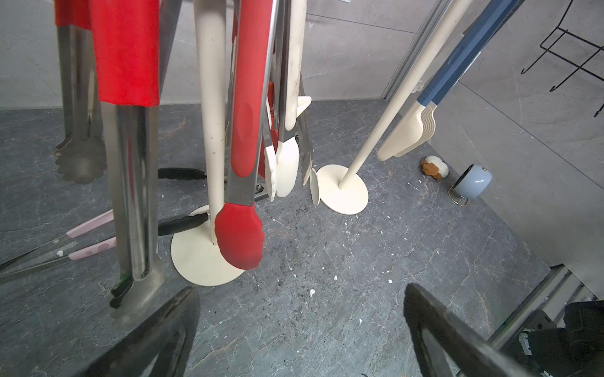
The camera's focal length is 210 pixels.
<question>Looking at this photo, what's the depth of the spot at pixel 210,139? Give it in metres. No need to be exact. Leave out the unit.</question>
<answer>0.20</answer>
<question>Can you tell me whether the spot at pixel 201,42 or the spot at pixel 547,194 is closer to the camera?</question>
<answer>spot at pixel 201,42</answer>
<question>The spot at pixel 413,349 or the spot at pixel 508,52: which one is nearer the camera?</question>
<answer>spot at pixel 413,349</answer>
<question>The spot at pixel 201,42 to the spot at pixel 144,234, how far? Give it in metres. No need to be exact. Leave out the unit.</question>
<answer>0.12</answer>
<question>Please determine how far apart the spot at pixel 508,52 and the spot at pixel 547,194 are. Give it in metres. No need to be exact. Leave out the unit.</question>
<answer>0.38</answer>
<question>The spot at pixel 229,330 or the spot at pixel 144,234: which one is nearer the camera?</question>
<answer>spot at pixel 144,234</answer>
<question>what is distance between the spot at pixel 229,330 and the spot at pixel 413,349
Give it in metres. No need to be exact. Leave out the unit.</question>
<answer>0.29</answer>
